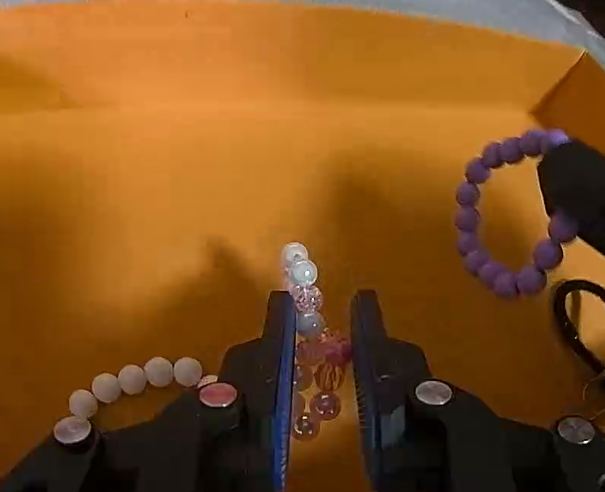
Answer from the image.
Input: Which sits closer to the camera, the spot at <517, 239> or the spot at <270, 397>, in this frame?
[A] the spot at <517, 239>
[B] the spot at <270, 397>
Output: B
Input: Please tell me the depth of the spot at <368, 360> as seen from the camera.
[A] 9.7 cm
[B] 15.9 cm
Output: A
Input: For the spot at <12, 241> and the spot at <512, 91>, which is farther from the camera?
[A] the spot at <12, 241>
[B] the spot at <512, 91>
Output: B
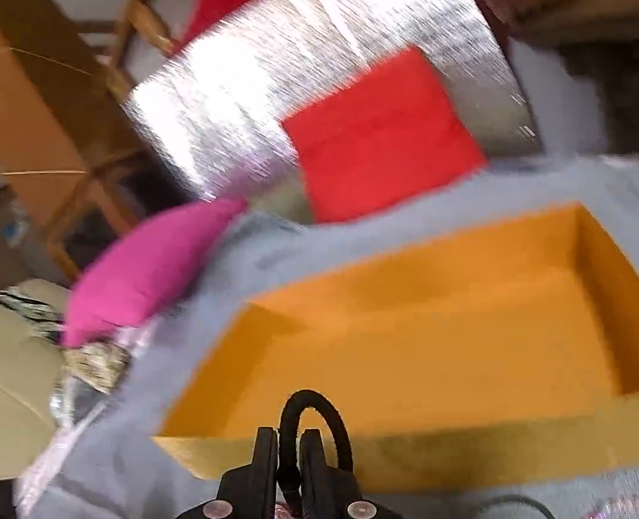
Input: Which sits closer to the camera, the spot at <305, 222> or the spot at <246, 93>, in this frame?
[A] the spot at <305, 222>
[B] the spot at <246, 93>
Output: B
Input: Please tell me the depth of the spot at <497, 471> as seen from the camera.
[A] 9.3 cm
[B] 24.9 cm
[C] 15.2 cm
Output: C
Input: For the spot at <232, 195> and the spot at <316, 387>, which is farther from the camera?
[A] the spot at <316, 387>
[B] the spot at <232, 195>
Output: B
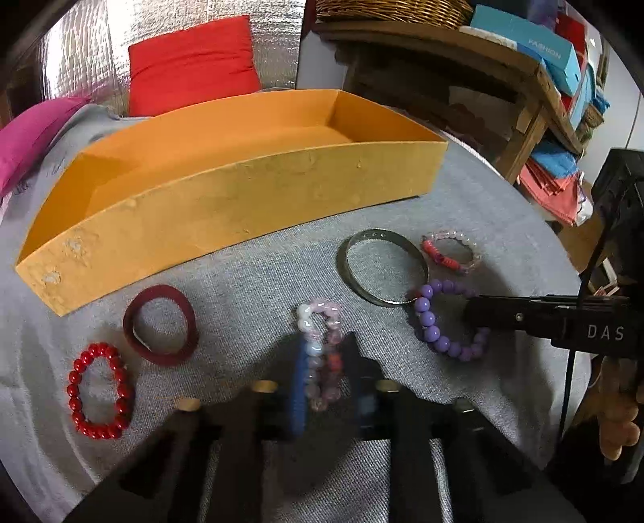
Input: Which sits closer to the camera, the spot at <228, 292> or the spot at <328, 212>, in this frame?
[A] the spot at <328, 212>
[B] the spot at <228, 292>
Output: B
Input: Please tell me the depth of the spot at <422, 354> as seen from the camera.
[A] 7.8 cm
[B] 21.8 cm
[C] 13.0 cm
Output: C
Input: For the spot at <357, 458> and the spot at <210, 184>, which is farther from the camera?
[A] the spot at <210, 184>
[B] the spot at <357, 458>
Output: A
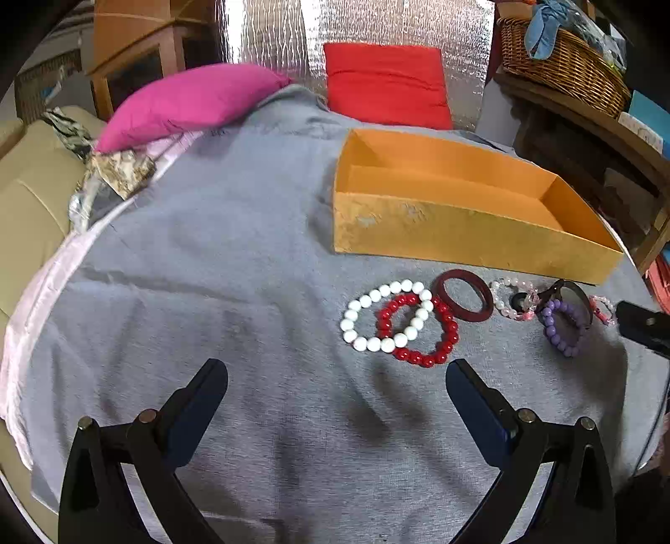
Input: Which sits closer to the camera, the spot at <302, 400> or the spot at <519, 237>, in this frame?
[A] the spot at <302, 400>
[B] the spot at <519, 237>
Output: A
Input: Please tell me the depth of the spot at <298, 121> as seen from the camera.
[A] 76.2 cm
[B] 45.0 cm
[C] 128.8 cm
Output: B
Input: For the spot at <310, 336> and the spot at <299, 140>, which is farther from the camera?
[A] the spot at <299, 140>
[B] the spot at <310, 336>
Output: A
